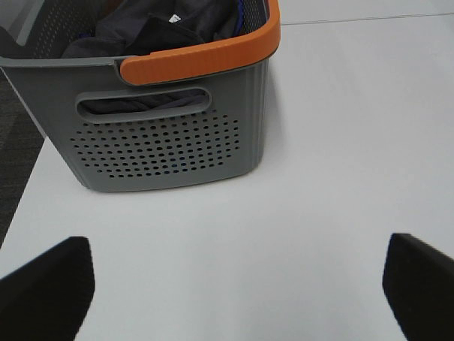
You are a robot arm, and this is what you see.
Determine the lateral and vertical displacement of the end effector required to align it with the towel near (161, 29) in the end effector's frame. Left: 0.097 m / up: 0.063 m.
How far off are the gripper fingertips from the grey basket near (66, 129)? 0.298 m.
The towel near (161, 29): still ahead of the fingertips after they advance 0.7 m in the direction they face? Nope.
